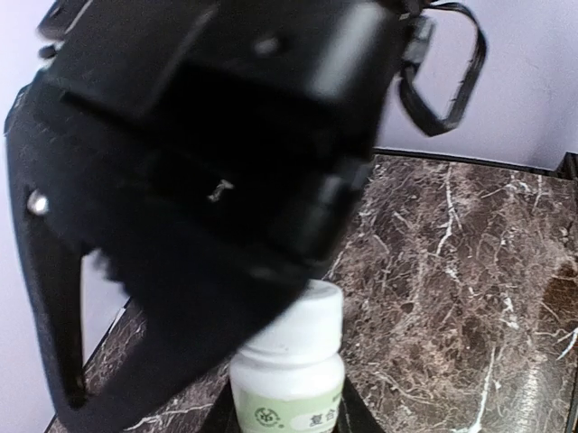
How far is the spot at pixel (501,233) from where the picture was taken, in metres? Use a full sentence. The z-distance from the camera to the spot at pixel (501,233) is 0.370 m.
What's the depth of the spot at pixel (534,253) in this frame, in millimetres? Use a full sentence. The spot at pixel (534,253) lies at roughly 328 mm from the camera.
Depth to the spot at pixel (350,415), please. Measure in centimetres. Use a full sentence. Relative to the camera, the spot at pixel (350,415) sits at a depth of 6.6 cm.
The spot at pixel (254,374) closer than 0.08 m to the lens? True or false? true
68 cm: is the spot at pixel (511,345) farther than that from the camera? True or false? false
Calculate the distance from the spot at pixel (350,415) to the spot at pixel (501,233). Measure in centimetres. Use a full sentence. From the spot at pixel (350,415) to the spot at pixel (501,233) it is 42.9 cm.
